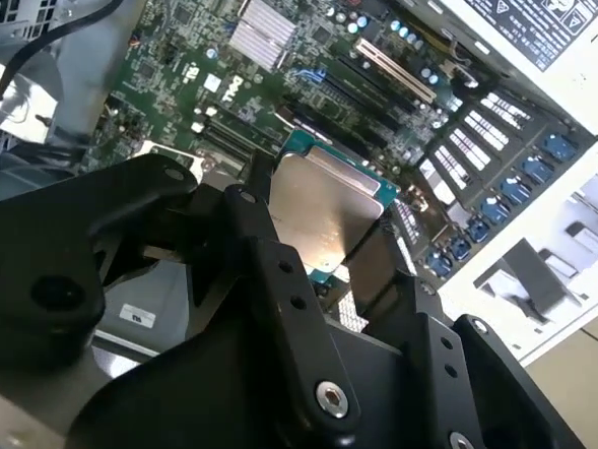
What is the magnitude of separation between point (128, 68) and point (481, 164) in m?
0.32

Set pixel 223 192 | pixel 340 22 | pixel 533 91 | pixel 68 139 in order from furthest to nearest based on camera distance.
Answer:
pixel 68 139, pixel 340 22, pixel 533 91, pixel 223 192

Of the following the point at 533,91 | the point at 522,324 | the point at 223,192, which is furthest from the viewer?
the point at 522,324

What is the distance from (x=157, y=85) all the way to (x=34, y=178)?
6.87 inches

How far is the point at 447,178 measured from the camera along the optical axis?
35.4 centimetres

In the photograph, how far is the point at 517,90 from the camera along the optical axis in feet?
0.98

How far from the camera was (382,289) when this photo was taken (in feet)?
0.41

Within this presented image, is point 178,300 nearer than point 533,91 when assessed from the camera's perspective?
No

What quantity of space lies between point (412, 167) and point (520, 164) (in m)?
0.13

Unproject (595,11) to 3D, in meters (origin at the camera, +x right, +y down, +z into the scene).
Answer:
(0.154, -0.110, 0.202)

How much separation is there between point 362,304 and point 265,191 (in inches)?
1.94

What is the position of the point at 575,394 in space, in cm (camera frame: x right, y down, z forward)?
(147.0, 90.6, 210.2)

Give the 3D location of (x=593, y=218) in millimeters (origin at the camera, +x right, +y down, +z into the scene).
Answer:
(351, -7, 467)

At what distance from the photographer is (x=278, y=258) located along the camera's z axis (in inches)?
3.46

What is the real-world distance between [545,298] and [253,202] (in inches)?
14.24

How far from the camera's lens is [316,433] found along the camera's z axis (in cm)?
5.8

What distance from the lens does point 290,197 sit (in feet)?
0.46

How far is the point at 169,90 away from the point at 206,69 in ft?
0.14

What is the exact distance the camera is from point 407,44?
0.34 m

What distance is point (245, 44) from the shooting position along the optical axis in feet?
1.13

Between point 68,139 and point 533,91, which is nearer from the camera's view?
point 533,91

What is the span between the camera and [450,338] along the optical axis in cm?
9.5

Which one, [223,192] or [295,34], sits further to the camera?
[295,34]
